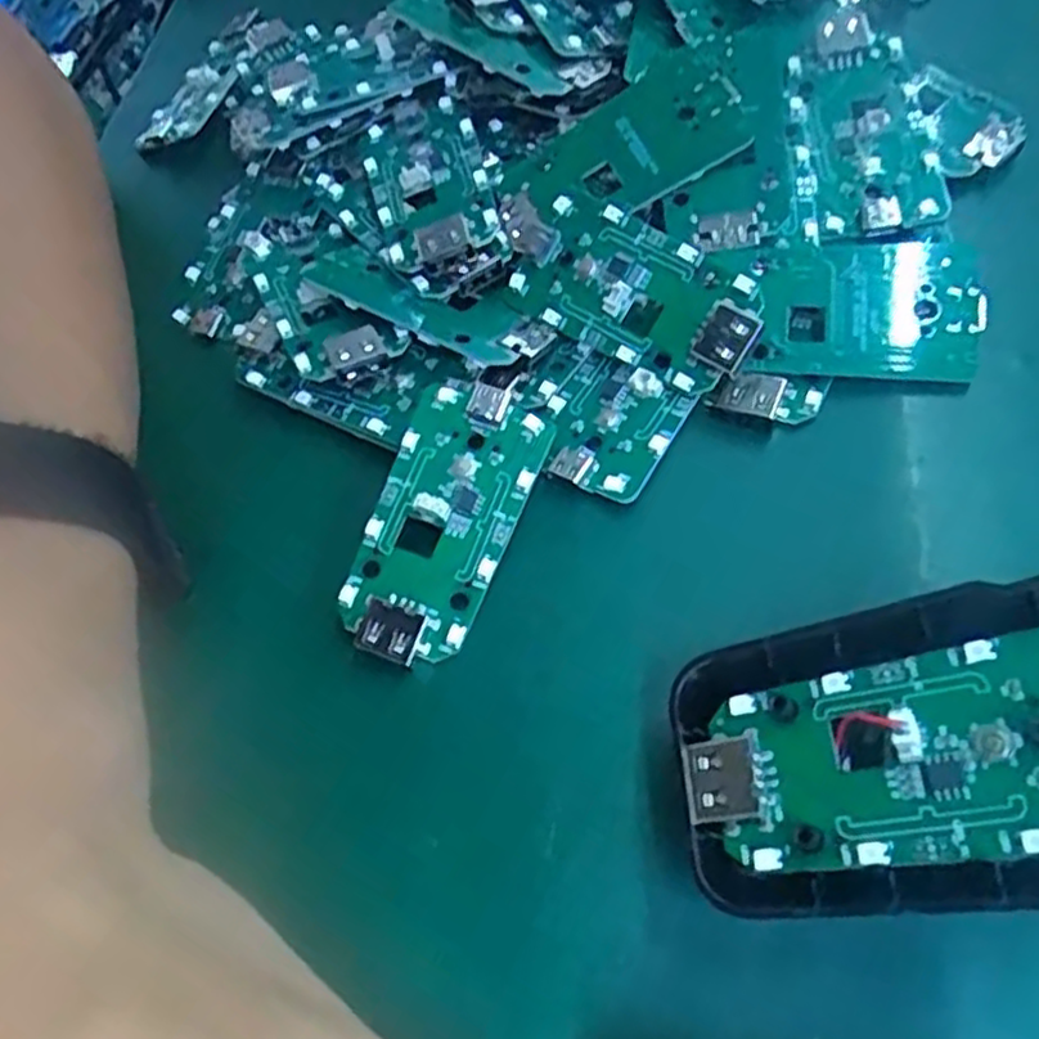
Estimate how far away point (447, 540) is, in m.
0.18
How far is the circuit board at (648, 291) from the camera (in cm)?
20.7
